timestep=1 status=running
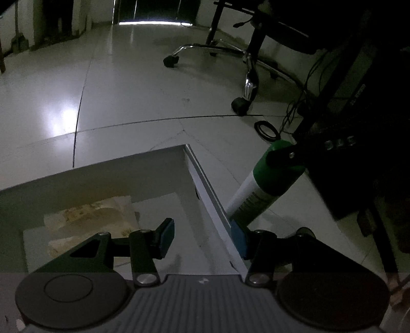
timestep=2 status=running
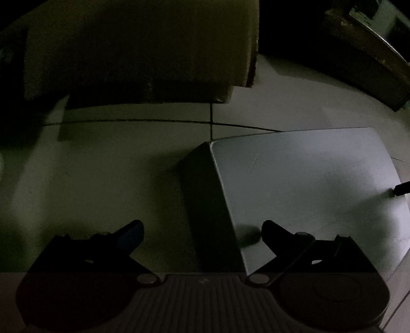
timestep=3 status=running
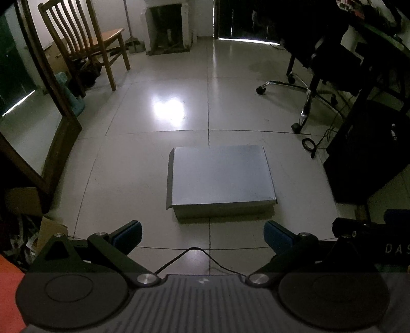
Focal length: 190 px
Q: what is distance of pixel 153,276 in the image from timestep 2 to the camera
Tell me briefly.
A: Looks like 6.2 cm.
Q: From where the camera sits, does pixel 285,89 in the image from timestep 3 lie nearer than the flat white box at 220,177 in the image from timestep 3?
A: No.
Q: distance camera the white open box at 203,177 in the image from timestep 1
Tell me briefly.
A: Depth: 24.0 cm.
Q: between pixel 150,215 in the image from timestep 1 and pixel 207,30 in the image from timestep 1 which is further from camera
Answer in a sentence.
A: Pixel 207,30 in the image from timestep 1 is the farther one.
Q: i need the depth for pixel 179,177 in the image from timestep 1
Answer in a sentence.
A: It's 32.5 cm away.
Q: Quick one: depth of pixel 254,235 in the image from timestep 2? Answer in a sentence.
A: It's about 14.2 cm away.
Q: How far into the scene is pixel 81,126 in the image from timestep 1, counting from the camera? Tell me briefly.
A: Looks like 39.9 cm.
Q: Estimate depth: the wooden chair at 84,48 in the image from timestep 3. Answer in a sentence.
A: It's 86.6 cm away.
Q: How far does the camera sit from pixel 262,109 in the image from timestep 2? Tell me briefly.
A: 25.6 cm, roughly.
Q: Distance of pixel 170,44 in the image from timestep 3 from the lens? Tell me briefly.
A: About 160.5 cm.
